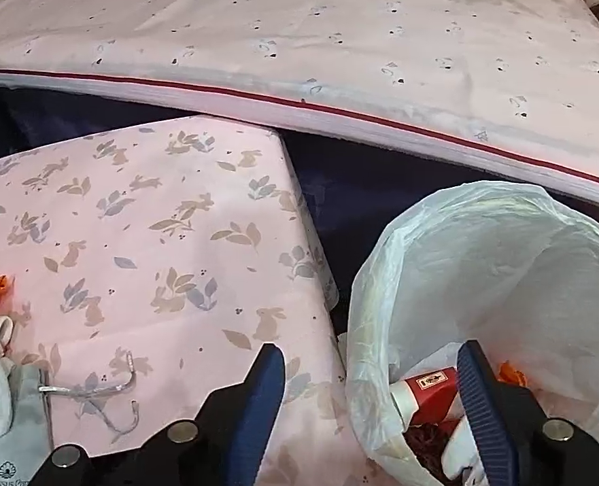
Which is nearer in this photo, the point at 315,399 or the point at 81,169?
the point at 315,399

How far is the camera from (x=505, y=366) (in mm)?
392

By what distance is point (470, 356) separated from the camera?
0.104m

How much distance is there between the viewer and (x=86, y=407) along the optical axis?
8.49 inches

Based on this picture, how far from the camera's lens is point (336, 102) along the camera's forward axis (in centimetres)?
34.3

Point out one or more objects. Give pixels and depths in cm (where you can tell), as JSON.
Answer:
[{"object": "grey drawstring pouch", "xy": [7, 438]}, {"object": "pink leaf-print cloth", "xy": [130, 234], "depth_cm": 29.6}, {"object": "white plastic bag", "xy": [544, 276], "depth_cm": 32.1}]

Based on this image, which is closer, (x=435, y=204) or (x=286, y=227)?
(x=435, y=204)

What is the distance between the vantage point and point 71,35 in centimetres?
42.9

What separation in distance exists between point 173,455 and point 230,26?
1.553ft

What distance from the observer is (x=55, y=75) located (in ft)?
1.326

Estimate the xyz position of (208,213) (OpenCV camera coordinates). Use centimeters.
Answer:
(-6.8, -2.2, 30.6)

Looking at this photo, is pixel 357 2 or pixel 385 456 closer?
pixel 385 456

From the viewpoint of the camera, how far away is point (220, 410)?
0.289 feet

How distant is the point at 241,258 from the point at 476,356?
19.8cm

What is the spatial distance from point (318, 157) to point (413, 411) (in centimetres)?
26.6

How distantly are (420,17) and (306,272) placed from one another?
0.401 meters

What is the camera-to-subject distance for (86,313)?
0.255m

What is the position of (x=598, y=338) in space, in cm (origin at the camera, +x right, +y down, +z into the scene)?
(25.9, 8.6, 29.3)
